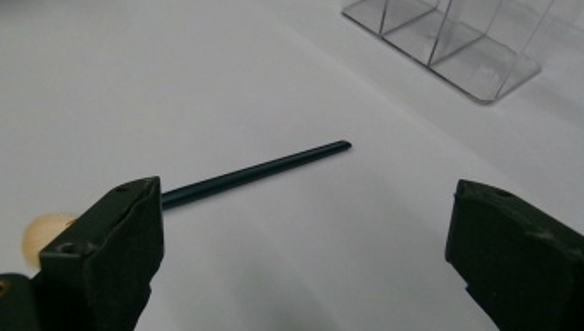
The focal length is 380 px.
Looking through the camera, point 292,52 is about 251 millimetres away.
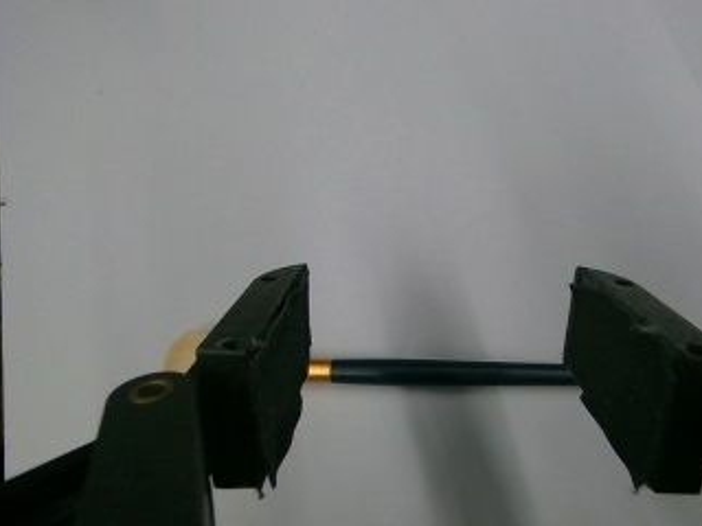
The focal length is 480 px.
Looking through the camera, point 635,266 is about 142 millimetres away.
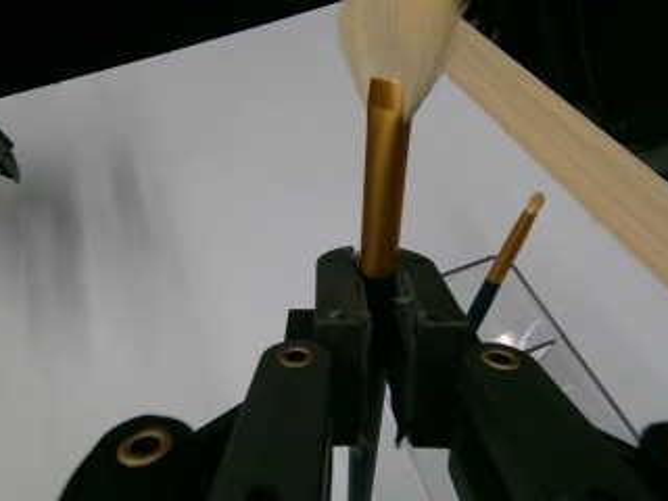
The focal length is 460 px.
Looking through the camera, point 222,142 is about 421 millimetres away.
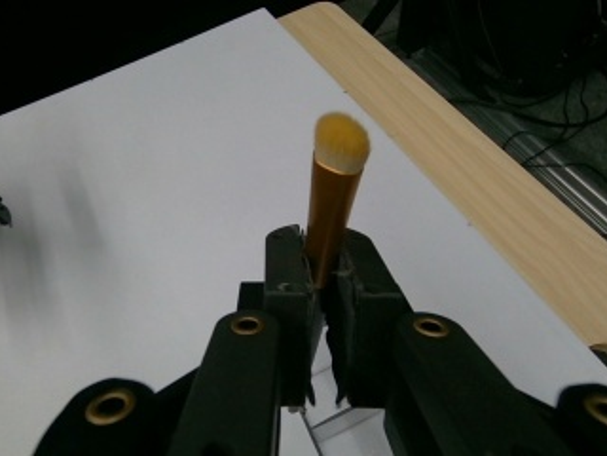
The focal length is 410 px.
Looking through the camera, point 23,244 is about 382 millimetres away.
